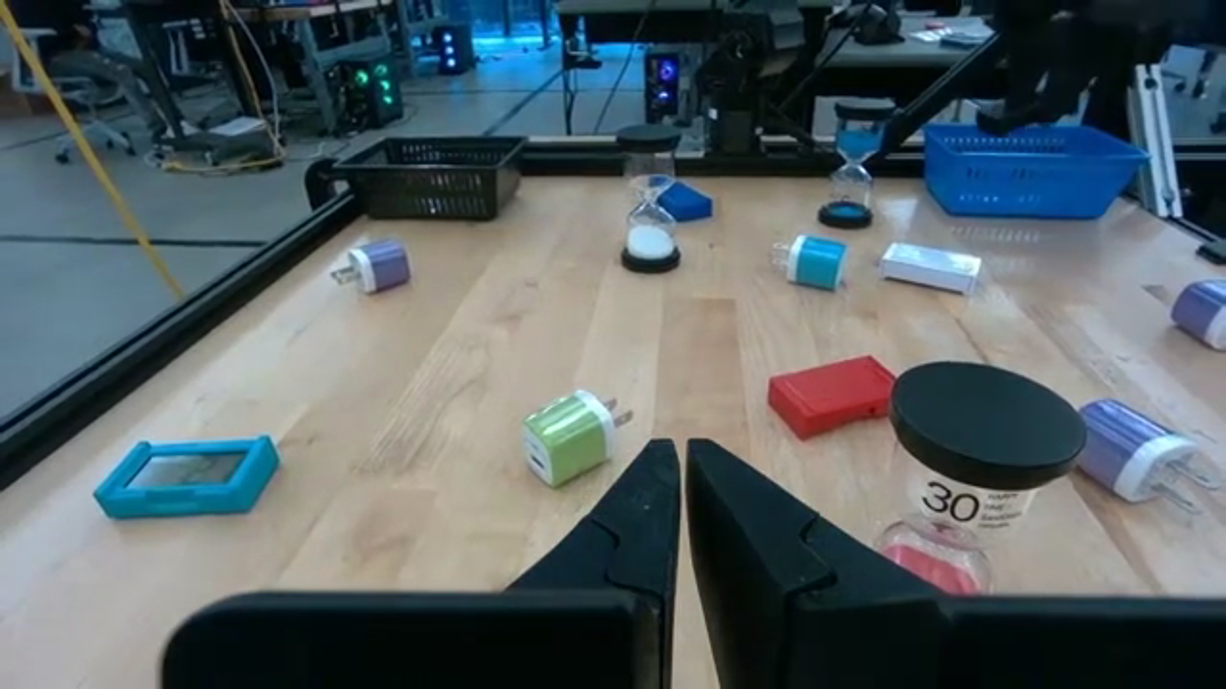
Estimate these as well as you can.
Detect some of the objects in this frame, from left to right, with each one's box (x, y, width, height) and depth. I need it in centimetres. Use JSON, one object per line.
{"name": "blue digital timer", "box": [94, 436, 186, 83], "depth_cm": 27.4}
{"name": "black computer tower", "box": [329, 54, 75, 76], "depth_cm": 390.8}
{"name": "purple usb charger", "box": [331, 239, 81, 56], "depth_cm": 44.3}
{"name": "black plastic basket", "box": [333, 138, 192, 82], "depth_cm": 54.8}
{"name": "black computer tower", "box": [433, 25, 44, 50], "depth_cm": 459.1}
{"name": "green usb charger", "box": [523, 390, 109, 98], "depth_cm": 26.8}
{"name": "hourglass", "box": [617, 124, 65, 150], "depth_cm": 43.3}
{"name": "blue block", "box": [659, 182, 54, 40], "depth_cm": 55.2}
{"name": "red box", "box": [768, 356, 127, 84], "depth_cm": 30.6}
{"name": "blue usb charger", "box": [772, 235, 75, 56], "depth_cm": 42.7}
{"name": "hourglass", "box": [818, 100, 77, 130], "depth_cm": 50.2}
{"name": "white box", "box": [879, 243, 102, 52], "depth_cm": 41.6}
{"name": "blue plastic basket", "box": [925, 124, 222, 96], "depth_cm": 50.4}
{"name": "purple usb charger", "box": [1078, 398, 142, 115], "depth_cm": 25.2}

